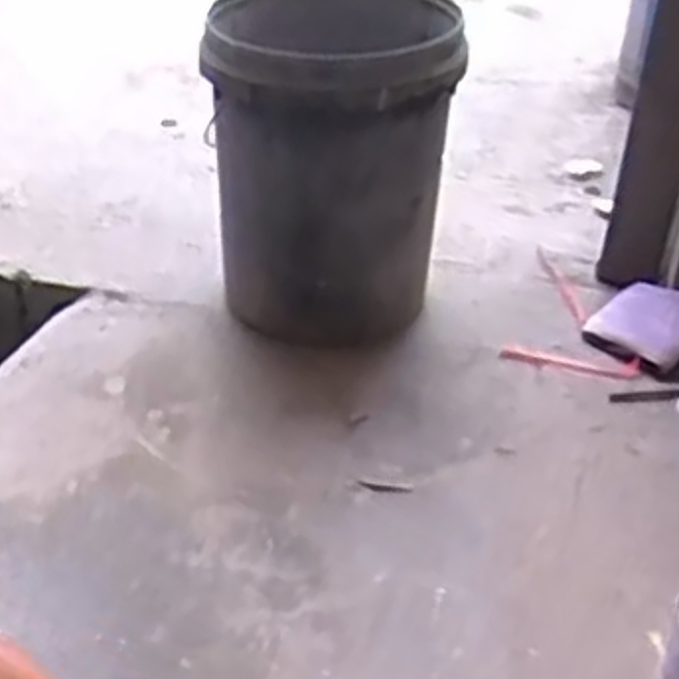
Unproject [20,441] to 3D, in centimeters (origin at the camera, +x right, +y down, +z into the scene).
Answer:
(-36.0, 11.4, 125.0)

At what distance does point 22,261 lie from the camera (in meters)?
1.595

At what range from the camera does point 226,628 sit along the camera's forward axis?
1.028 meters

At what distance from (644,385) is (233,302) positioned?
51.2 centimetres

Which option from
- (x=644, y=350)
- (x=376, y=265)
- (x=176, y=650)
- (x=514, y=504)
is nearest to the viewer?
(x=176, y=650)

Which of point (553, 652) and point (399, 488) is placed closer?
point (553, 652)

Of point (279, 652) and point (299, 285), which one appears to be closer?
point (279, 652)

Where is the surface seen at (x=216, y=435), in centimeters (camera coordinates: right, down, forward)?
(-14.0, 10.8, 127.2)

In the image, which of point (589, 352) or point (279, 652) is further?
point (589, 352)

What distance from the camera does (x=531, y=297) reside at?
1597 mm

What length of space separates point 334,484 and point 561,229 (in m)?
0.852

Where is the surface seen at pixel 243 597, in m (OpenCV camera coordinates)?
(-0.091, 0.246, 1.065)

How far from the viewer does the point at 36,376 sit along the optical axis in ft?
4.431

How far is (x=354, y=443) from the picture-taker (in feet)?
4.164

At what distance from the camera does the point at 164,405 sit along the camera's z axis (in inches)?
51.71

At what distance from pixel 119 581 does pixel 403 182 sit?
58.0 centimetres

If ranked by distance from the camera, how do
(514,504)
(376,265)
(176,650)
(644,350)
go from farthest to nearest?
(644,350) → (376,265) → (514,504) → (176,650)

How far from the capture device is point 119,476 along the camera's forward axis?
47.08 inches

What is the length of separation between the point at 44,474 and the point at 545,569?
1.746 feet

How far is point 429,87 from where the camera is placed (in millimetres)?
1303

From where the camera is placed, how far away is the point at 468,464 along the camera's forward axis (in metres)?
1.253

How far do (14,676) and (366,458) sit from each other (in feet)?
3.387

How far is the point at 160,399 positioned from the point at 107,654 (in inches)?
16.03
